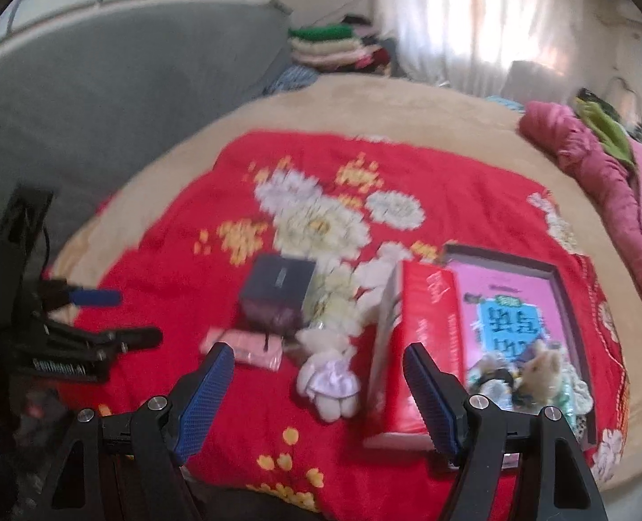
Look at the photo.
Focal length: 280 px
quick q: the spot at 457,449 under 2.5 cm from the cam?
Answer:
no
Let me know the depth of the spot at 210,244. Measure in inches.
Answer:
Somewhere near 16.7 in.
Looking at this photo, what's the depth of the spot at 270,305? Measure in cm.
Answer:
Somewhere near 28.2 cm.
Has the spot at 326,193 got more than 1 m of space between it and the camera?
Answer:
no
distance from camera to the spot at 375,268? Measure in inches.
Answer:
Roughly 14.9 in from the viewpoint.
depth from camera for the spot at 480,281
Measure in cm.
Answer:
Estimated at 35.6 cm.
